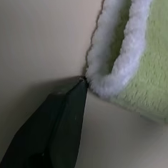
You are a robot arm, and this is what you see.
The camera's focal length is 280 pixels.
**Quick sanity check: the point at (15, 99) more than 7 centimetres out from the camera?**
Yep.

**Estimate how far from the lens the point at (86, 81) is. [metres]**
It's about 0.127 metres away.

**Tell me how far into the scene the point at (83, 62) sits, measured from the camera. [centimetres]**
Depth: 12.8 centimetres.

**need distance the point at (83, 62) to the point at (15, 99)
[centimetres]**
It's about 3.2 centimetres.

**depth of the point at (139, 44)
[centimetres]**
11.8 centimetres or so.

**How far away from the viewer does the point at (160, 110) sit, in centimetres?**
Maybe 13.2 centimetres.

